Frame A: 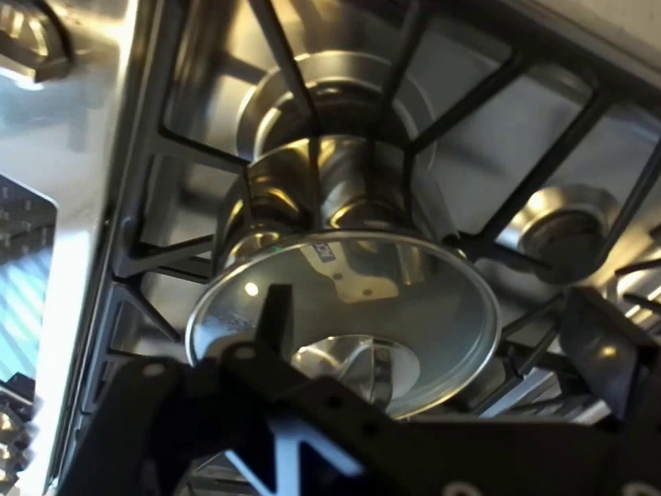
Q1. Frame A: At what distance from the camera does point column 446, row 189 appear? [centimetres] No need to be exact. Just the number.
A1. 40

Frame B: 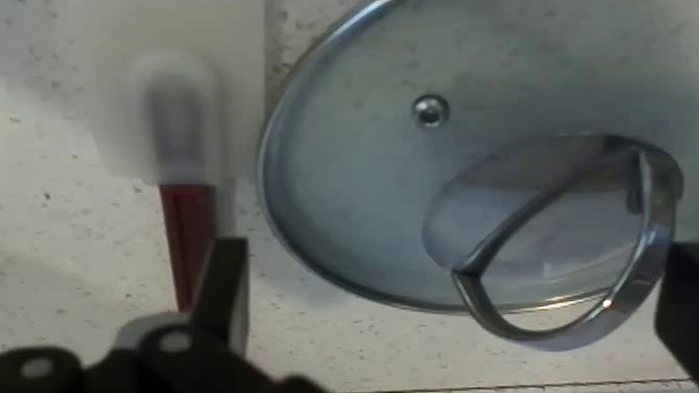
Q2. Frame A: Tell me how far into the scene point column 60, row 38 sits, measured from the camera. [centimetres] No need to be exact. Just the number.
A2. 29

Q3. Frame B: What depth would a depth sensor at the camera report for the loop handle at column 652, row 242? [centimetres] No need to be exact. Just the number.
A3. 21

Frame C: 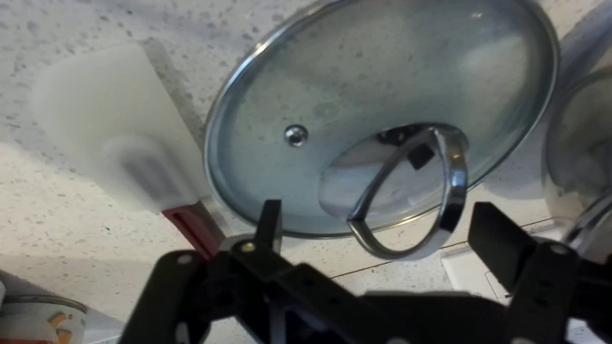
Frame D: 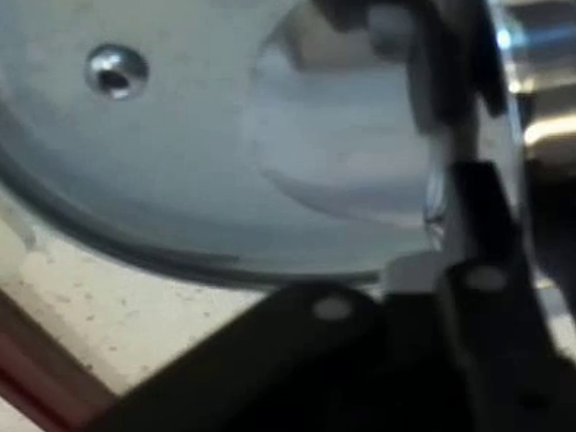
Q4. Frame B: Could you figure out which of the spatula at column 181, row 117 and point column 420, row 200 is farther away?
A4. point column 420, row 200

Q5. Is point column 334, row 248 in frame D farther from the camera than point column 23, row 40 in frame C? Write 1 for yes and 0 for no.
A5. 1

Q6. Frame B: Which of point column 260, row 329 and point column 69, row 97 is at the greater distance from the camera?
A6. point column 260, row 329

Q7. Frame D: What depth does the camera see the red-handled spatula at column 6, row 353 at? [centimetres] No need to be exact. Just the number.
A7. 26

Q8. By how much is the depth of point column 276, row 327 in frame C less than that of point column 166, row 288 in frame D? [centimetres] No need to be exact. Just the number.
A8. 16

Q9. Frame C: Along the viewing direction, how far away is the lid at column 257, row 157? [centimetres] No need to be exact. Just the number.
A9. 18

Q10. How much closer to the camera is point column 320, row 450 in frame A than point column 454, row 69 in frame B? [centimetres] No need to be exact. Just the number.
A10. 13

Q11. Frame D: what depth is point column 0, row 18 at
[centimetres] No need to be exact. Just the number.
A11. 18

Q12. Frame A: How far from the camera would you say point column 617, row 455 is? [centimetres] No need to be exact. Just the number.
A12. 8

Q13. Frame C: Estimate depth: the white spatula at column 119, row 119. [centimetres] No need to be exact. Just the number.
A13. 14

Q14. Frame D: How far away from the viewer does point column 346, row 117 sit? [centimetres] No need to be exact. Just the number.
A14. 20

